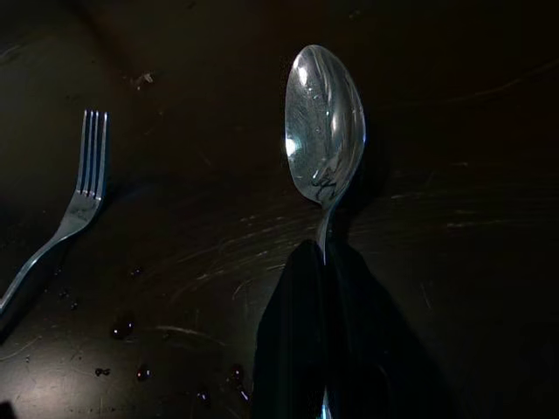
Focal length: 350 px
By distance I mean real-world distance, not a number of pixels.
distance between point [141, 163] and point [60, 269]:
2.4 in
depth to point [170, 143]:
7.0 in
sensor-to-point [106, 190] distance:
6.8 in
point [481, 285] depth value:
3.9 in
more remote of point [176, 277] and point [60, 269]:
point [60, 269]
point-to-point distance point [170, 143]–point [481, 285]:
5.8 in
